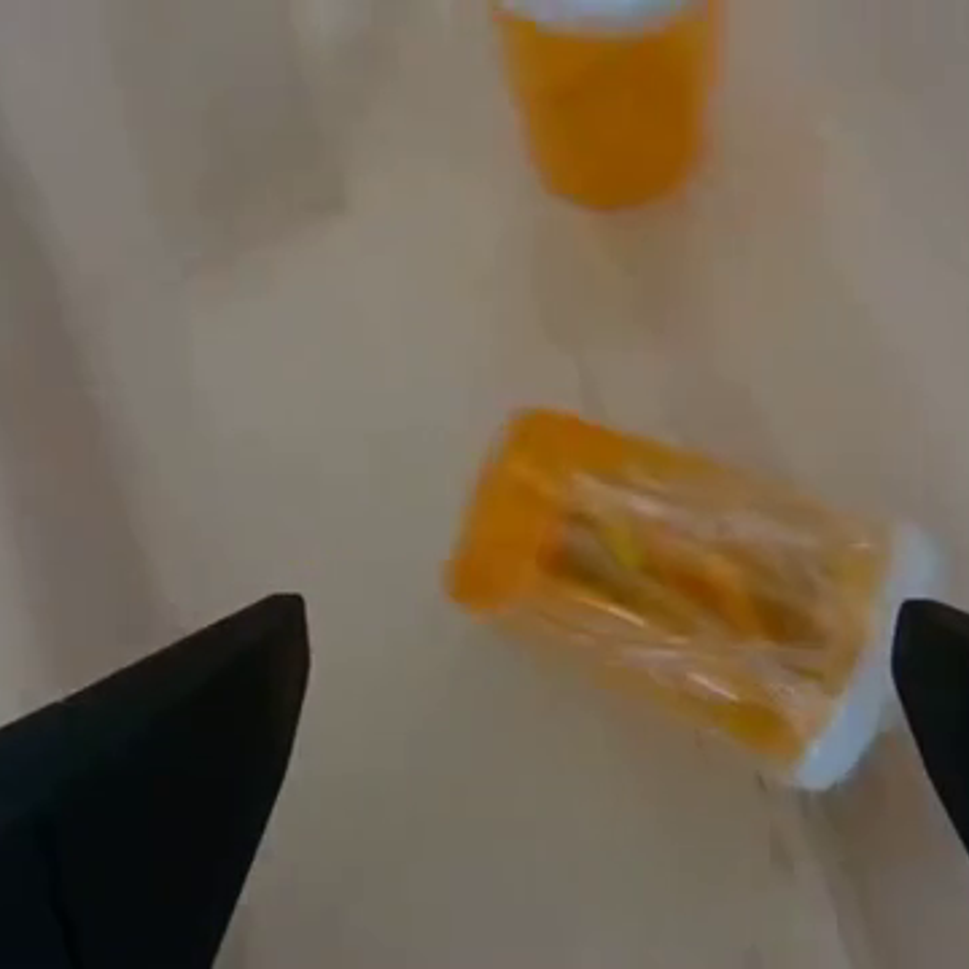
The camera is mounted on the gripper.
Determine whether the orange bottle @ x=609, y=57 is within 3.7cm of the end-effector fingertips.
no
